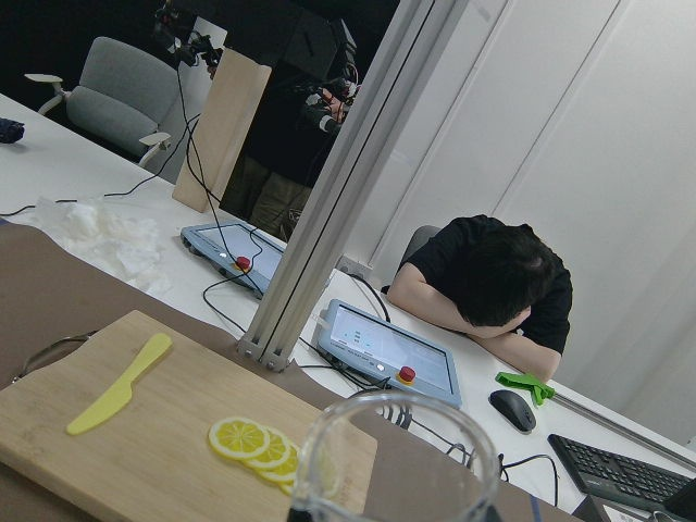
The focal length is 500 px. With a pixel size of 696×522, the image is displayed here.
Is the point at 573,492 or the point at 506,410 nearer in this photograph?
the point at 573,492

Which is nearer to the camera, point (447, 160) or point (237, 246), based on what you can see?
point (237, 246)

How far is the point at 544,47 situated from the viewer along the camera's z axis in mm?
2198

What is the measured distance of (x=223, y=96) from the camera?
119.3 cm

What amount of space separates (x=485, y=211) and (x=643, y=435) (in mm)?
1372

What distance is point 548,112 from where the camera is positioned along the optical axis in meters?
2.270

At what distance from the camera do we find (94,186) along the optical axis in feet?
3.735

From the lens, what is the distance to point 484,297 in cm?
121.0

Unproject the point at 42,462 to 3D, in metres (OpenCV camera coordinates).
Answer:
(-0.237, 0.158, 0.388)

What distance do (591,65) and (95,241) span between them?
2.154 m

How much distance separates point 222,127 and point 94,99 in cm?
141.3

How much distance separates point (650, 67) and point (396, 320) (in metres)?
1.797

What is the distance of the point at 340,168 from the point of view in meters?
0.562

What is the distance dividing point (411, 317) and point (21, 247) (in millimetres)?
878

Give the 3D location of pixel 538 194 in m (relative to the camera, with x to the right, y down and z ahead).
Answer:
(0.895, -0.308, 2.375)

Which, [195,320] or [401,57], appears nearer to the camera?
[401,57]

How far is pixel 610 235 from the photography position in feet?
7.812

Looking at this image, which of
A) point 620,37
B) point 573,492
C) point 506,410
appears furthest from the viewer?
point 620,37

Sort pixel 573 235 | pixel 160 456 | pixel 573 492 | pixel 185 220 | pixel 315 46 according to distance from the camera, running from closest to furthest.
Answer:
pixel 160 456 < pixel 573 492 < pixel 315 46 < pixel 185 220 < pixel 573 235

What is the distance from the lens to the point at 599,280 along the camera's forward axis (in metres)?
2.442

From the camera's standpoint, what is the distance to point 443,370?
1041 millimetres

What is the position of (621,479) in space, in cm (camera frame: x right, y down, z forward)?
(53.8, 43.4, 99.0)

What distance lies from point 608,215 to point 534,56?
0.813 meters
